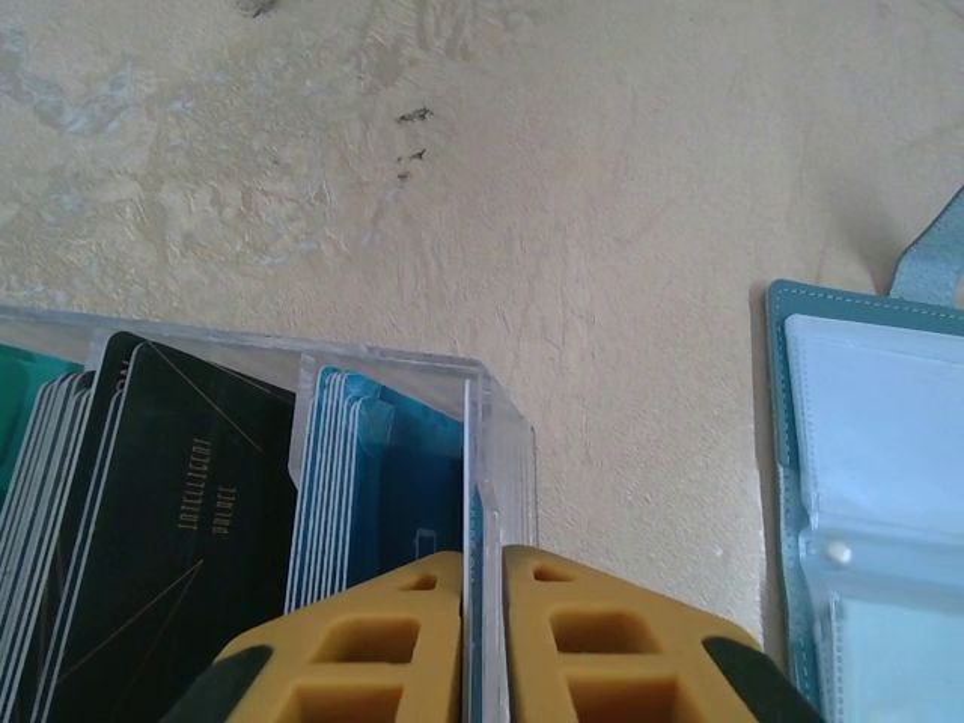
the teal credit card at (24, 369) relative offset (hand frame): left: 0.074 m, up: 0.029 m, forward: 0.014 m
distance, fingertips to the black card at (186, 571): 0.046 m
